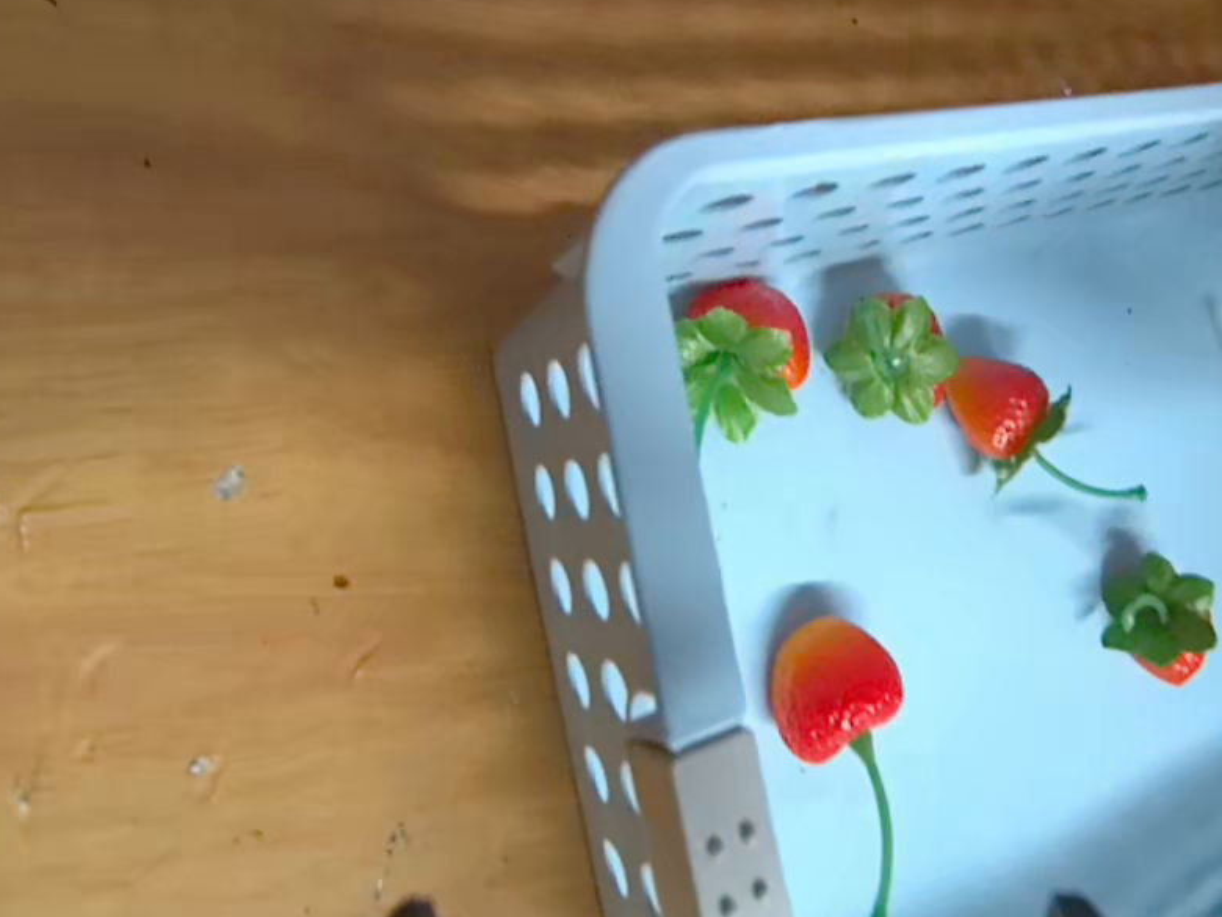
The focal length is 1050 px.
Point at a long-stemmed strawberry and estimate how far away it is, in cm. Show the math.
Location: (896, 362)
Endpoints: (860, 304), (928, 418)
Span in pixels = √((928 - 860)² + (418 - 304)²) = 133 px
Actual span ≈ 3.0 cm
Depth = focal length · actual span / span in pixels = 1050 · 3.0 / 133 = 23.7 cm
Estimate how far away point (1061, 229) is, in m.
0.280
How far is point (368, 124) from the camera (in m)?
0.197
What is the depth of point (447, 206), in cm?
20.2
